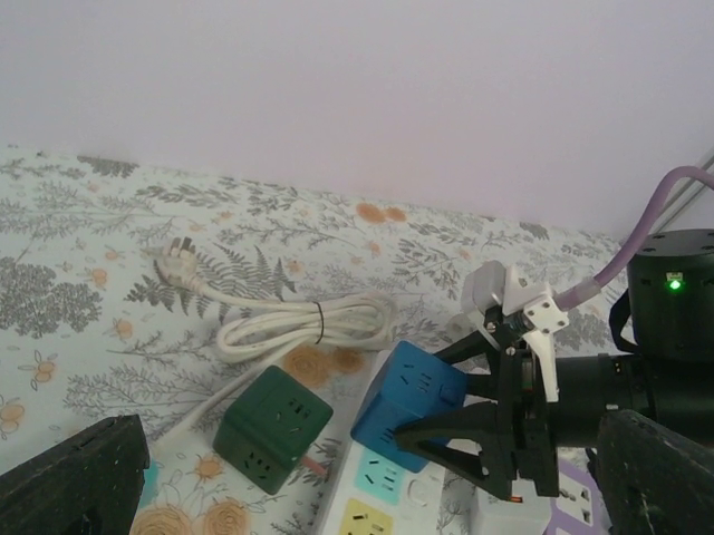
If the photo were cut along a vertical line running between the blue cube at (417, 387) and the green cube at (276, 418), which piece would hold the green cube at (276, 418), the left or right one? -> left
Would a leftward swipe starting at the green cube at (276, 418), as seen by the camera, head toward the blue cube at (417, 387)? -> no
